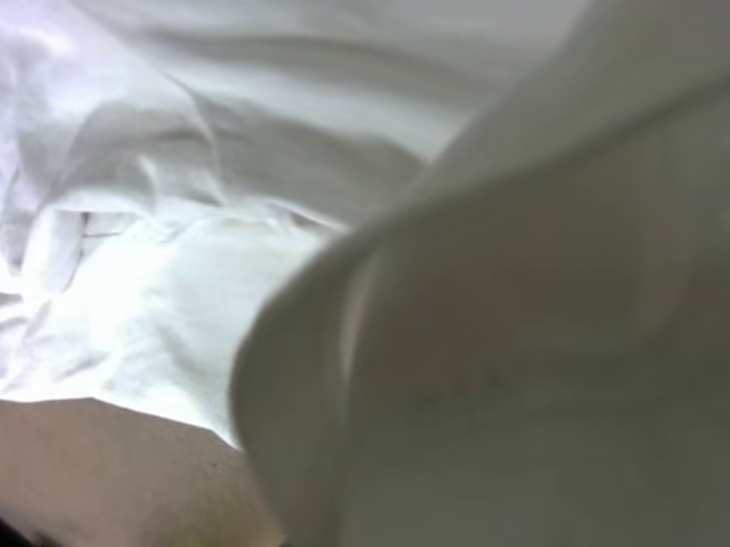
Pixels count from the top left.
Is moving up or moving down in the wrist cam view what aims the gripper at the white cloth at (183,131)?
That's a move up.
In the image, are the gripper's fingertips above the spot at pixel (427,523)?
Yes.
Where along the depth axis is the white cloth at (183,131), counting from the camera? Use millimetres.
182 millimetres.
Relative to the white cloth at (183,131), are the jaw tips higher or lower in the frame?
The jaw tips are lower in the frame.
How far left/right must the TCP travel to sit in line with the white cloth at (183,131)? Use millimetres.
Best guess: 90 millimetres to the left.
